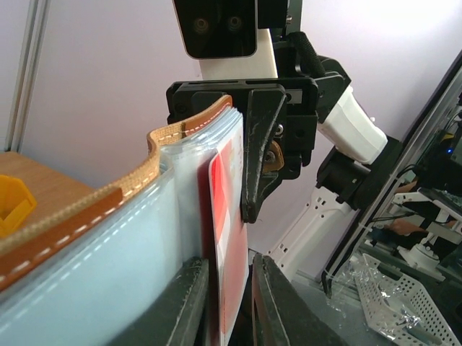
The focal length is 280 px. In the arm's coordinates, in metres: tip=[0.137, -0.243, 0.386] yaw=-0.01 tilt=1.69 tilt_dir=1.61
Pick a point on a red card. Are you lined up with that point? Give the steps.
Red card: at (229, 216)
Where the gripper would land, going straight down: (229, 272)
Offset right in the picture ≈ -0.005 m
Offset up in the picture ≈ 0.012 m
Picture right, in the arm's axes = (cos(yaw), sin(yaw)) = (cos(-0.01), sin(-0.01)) = (1.000, -0.010)
Picture up, in the arm's axes = (-sin(yaw), cos(yaw)) = (0.010, 1.000)
Move = offset right × picture right + offset up × picture up = -0.005 × (1.000, -0.010) + 0.012 × (0.010, 1.000) = (-0.005, 0.012) m
Goal = tip + move = (0.137, -0.243) + (-0.005, 0.012) = (0.132, -0.231) m
Distance to move = √((-0.005)² + 0.012²) = 0.013 m
Lined up (within 0.02 m)? 0.013 < 0.02, so yes
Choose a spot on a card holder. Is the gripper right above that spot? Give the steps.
Card holder: at (108, 238)
Where the gripper would land, going straight down: (229, 272)
Offset right in the picture ≈ -0.033 m
Offset up in the picture ≈ -0.037 m (as if seen from straight overhead; perspective puts the point's pixel above the landing spot)
Picture right, in the arm's axes = (cos(yaw), sin(yaw)) = (cos(-0.01), sin(-0.01)) = (1.000, -0.010)
Picture up, in the arm's axes = (-sin(yaw), cos(yaw)) = (0.010, 1.000)
Move = offset right × picture right + offset up × picture up = -0.033 × (1.000, -0.010) + (-0.037) × (0.010, 1.000) = (-0.033, -0.037) m
Goal = tip + move = (0.137, -0.243) + (-0.033, -0.037) = (0.104, -0.280) m
Distance to move = √((-0.033)² + (-0.037)²) = 0.050 m
Lined up (within 0.02 m)? 0.050 ≥ 0.02, so no
